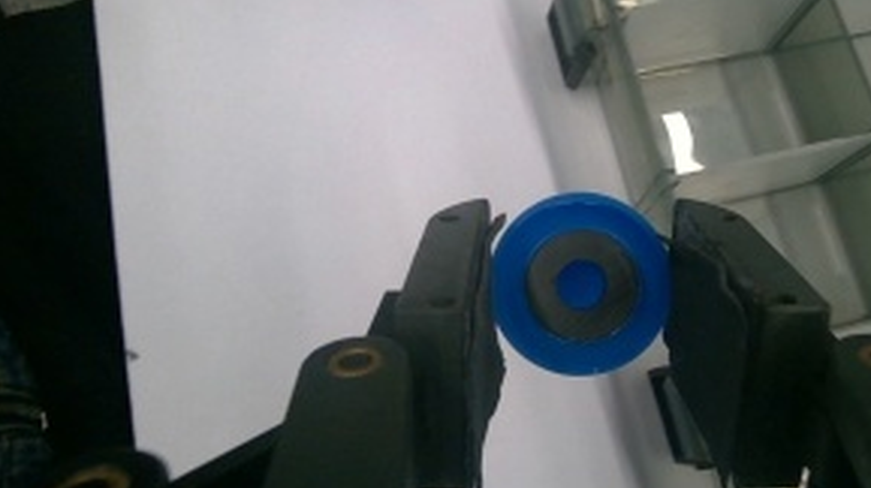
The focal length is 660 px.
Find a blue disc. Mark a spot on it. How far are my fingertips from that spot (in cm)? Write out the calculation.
Where the fingertips would meet: at (575, 249), depth ≈ 11.2 cm
Blue disc: at (583, 218), depth ≈ 8.8 cm
Forward = object depth - fingertip depth = 8.8 - 11.2 = -2.4 cm
Right of the fingertips ≈ -0.1 cm
Down from the fingertips ≈ -0.6 cm
Distance = √(forward² + right² + down²) = √((-2.4)² + (-0.1)² + (-0.6)²) = 2.5 cm
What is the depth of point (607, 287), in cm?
8.7
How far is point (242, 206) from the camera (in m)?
0.198
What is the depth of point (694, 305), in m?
0.083
